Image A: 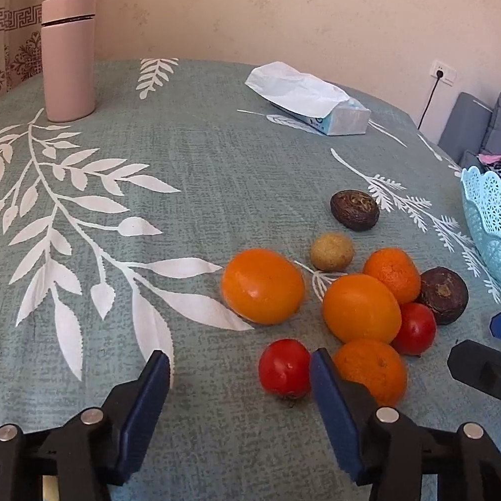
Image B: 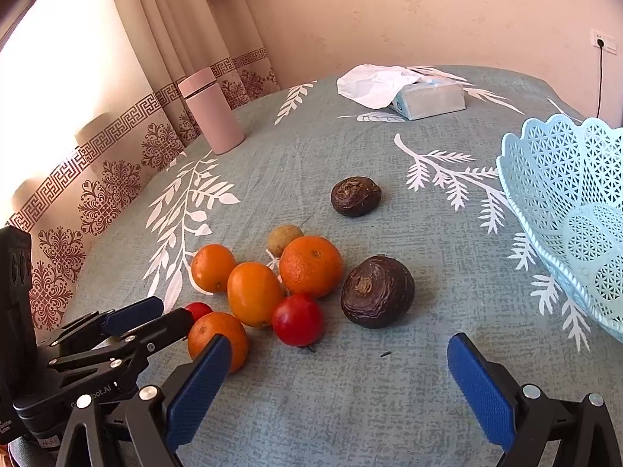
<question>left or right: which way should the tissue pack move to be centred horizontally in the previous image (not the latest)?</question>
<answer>left</answer>
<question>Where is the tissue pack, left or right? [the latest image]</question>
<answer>right</answer>
